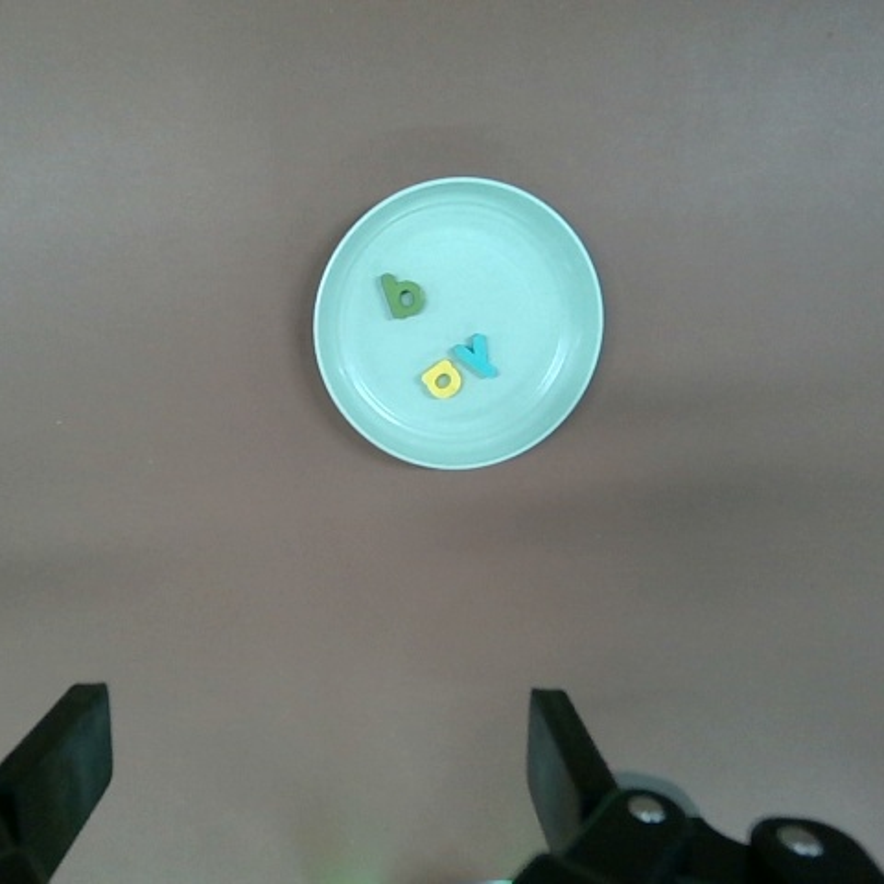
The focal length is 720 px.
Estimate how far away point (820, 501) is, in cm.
55.2
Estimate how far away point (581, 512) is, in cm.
55.0
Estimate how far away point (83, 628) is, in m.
0.566
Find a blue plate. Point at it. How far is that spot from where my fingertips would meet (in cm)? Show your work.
Where the fingertips would meet: at (325, 704), depth ≈ 16.4 cm
Blue plate: at (501, 271), depth ≈ 49.7 cm
Forward = object depth - fingertip depth = 49.7 - 16.4 = 33.3 cm
Right of the fingertips ≈ 10.1 cm
Down from the fingertips ≈ -18.1 cm
Straight-line distance = √(forward² + right² + down²) = √(33.3² + 10.1² + (-18.1)²) = 39.2 cm
